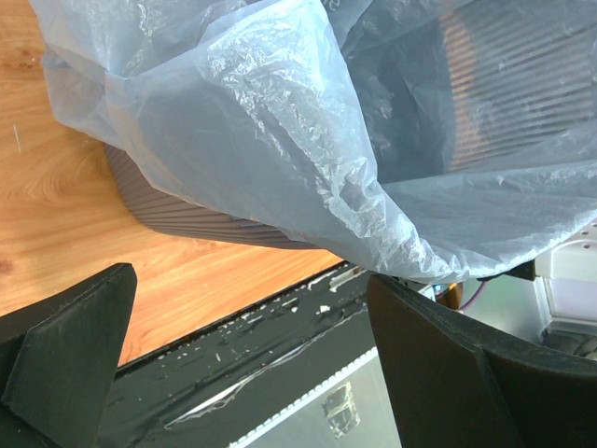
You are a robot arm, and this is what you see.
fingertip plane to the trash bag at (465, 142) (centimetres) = 13.4
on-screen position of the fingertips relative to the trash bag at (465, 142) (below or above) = below
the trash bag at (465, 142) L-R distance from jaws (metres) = right 0.140
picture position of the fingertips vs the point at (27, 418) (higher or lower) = higher
